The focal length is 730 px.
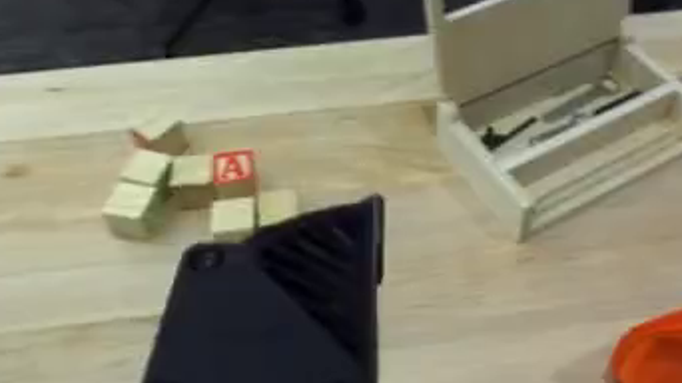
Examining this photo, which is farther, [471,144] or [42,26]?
[42,26]

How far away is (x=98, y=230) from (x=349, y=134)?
0.645 feet

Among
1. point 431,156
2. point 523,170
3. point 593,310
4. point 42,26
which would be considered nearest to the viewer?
point 593,310

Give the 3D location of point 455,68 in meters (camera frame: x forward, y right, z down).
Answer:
(0.525, 0.085, -0.090)

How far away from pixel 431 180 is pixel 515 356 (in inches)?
5.62

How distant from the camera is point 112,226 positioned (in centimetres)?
52.6

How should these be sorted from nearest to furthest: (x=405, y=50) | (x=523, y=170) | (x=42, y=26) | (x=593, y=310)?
(x=593, y=310), (x=523, y=170), (x=405, y=50), (x=42, y=26)

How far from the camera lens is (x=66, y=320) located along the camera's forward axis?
49.6 cm

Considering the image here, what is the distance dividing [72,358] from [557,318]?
311mm

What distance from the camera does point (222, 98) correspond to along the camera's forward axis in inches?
23.54

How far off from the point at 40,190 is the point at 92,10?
5.007 feet

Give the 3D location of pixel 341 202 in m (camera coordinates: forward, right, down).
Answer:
(0.533, 0.001, 0.008)

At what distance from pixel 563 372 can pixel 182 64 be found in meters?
0.390

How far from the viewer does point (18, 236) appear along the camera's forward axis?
538 mm

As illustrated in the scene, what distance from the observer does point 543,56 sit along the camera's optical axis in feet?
1.784

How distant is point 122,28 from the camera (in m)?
1.894

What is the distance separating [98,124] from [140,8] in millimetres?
1451

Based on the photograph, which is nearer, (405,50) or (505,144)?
(505,144)

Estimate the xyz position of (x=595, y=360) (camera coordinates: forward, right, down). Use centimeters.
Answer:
(45.0, 15.8, 10.5)

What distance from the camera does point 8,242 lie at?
535mm

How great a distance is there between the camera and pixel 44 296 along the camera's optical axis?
1.667 feet

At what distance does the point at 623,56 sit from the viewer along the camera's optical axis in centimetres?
55.9

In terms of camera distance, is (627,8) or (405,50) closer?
(627,8)
